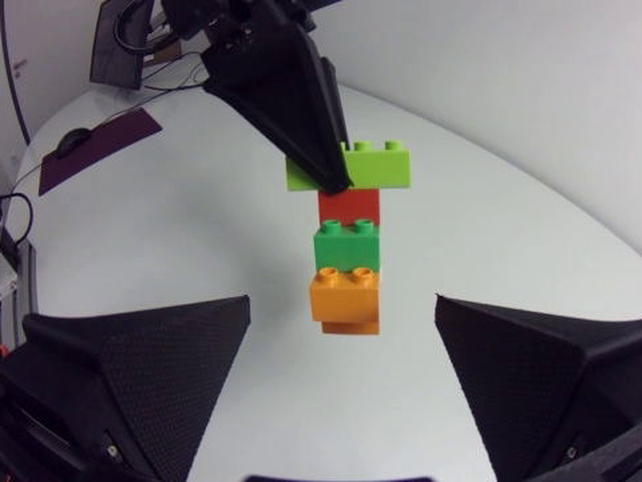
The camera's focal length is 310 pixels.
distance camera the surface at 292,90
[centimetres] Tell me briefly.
Depth: 12.4 cm.
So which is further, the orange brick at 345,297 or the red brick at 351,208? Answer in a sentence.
My answer is the red brick.
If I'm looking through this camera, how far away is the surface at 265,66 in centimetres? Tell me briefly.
Estimated at 11.2 cm.
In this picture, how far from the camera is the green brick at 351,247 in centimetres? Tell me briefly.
14.0 cm, roughly.
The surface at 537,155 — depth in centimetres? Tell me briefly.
Roughly 51.3 cm.
